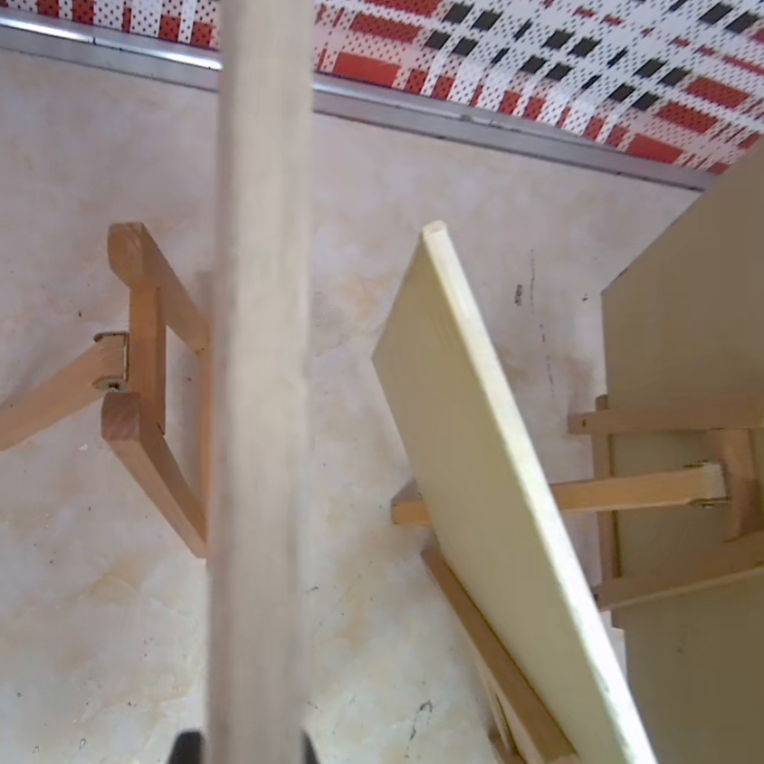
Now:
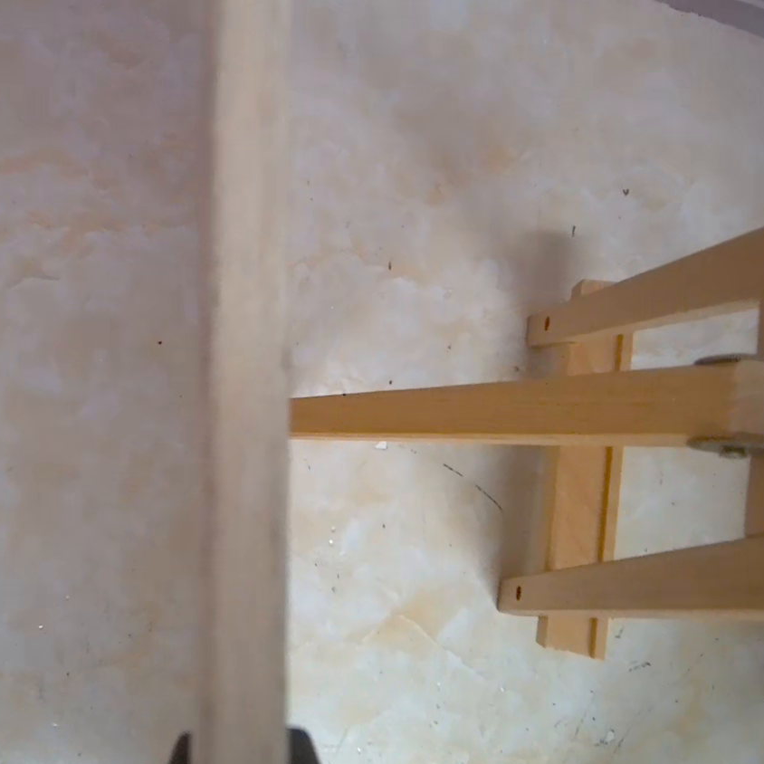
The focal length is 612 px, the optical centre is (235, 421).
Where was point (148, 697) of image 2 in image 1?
out of view
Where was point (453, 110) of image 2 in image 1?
[122, 197]
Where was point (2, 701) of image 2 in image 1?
out of view
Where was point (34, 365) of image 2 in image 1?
out of view
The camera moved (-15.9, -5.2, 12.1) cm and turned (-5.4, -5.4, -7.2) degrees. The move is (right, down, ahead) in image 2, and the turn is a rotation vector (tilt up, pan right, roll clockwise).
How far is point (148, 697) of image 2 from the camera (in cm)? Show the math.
Match in image 1: out of view, so can't triangulate
Estimated depth ≈ 32.9 cm
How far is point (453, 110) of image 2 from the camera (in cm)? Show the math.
Match in image 1: (122, 197)
Lens distortion: small, but non-square pixels can throw off triangulation
Estimated depth ≈ 38.3 cm
